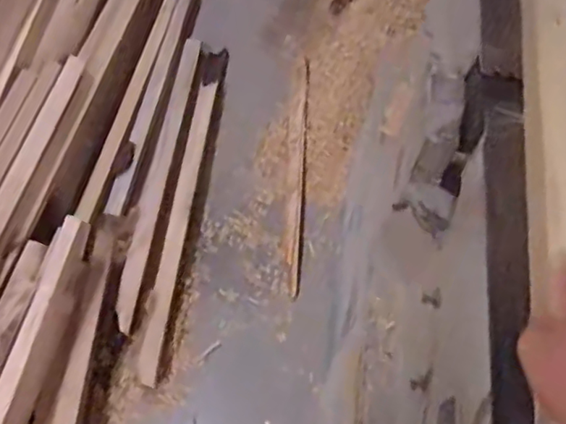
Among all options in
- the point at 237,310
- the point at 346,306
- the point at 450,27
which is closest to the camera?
the point at 450,27

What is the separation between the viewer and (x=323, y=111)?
1.566 m

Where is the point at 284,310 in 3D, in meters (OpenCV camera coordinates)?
(0.003, 0.233, 1.330)

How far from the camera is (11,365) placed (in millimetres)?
1082

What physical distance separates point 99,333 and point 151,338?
0.112 m

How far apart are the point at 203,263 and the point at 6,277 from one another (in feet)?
1.390

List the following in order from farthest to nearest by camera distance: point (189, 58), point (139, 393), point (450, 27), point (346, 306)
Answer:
point (189, 58)
point (139, 393)
point (346, 306)
point (450, 27)

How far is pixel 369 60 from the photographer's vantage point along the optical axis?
1.543 meters

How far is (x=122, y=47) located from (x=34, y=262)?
0.662 m

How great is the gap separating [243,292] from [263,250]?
119 mm

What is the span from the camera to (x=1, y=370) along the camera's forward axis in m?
1.072

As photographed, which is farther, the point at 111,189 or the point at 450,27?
the point at 111,189

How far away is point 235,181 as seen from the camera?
147.0cm

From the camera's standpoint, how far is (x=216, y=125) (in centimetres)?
155.4

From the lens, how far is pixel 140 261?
1.323m

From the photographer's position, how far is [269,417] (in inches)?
47.61

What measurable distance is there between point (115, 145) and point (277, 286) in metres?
0.557

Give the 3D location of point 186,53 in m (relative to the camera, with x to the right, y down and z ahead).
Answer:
(-0.281, -0.460, 1.644)

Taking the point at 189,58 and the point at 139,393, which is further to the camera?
the point at 189,58

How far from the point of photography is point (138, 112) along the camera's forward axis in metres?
1.519

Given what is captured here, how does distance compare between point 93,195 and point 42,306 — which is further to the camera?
point 93,195

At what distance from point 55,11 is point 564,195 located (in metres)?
1.562

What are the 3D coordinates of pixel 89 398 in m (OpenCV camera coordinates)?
(-0.398, 0.383, 1.161)
